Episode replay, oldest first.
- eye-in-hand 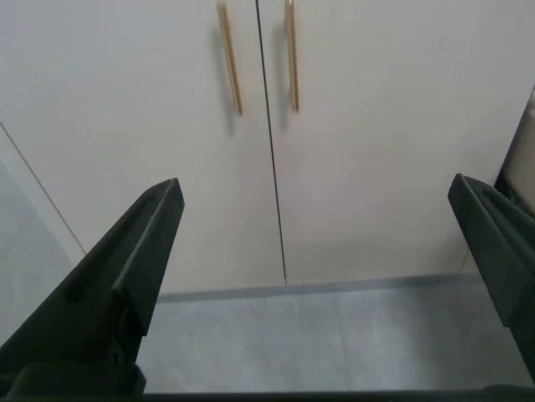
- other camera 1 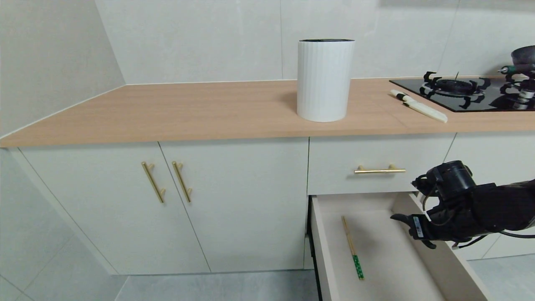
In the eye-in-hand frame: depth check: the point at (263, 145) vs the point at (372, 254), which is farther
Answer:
the point at (372, 254)
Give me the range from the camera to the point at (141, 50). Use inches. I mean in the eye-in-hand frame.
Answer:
around 19.1 in
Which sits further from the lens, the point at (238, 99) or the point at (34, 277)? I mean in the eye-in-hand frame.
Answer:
the point at (34, 277)
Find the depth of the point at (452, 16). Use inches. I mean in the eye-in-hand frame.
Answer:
around 17.9 in
